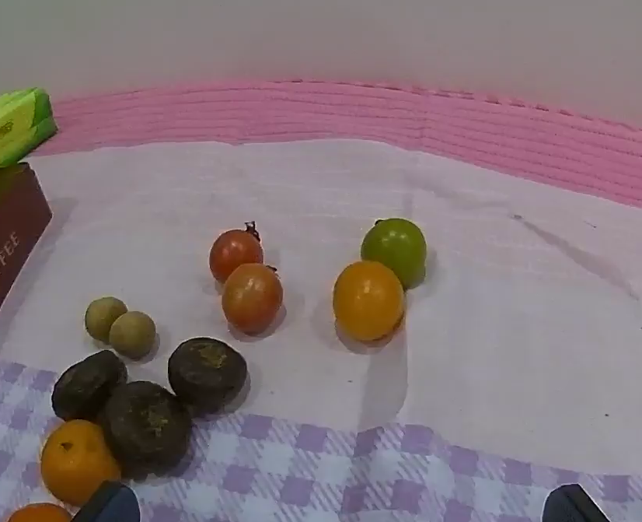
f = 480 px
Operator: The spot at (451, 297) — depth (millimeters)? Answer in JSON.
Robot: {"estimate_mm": 255}
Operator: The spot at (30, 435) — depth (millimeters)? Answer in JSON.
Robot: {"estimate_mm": 203}
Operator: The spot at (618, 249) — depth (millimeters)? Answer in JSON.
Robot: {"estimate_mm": 287}
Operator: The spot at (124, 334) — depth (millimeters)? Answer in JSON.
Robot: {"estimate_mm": 227}
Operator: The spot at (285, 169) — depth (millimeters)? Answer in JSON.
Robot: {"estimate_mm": 365}
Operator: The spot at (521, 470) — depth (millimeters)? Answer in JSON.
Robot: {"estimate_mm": 180}
